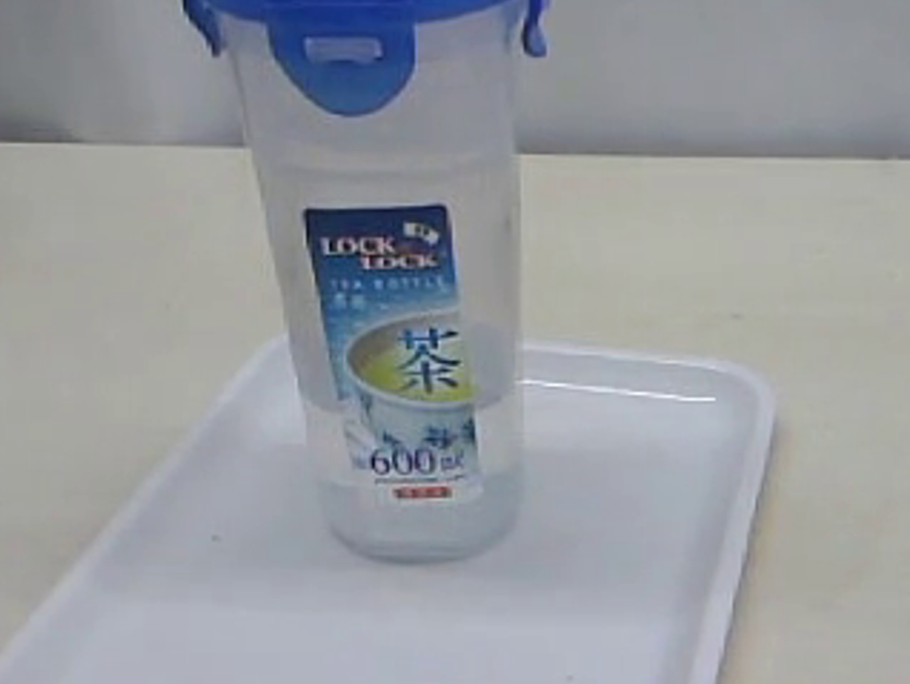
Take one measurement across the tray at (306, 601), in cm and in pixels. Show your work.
Real span ≈ 19.9 cm
Endpoints: (82, 560), (715, 676)
Span in the image = √((715 - 82)² + (676 - 560)²) = 644 px
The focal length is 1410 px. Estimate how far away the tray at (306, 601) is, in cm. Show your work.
Distance = focal length · real span / span in the image = 1410 · 19.9 / 644 = 43.6 cm
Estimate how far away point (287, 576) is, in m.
0.446
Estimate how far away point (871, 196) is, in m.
0.683
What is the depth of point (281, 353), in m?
0.547
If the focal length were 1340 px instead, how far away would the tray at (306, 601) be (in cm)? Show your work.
Distance = focal length · real span / span in the image = 1340 · 19.9 / 644 = 41.4 cm
